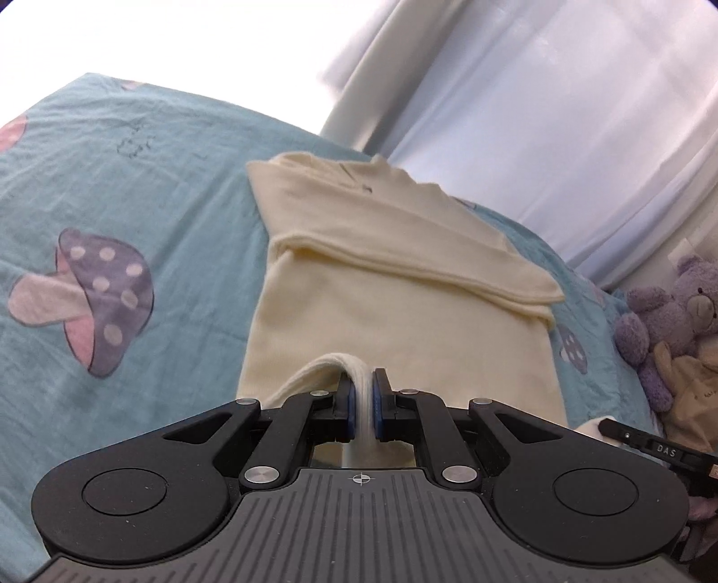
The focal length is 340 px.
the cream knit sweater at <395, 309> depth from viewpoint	33 cm
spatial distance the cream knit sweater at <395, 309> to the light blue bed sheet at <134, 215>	28 cm
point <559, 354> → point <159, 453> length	50 cm
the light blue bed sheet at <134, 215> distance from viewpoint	27 cm
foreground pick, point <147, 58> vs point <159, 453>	point <159, 453>
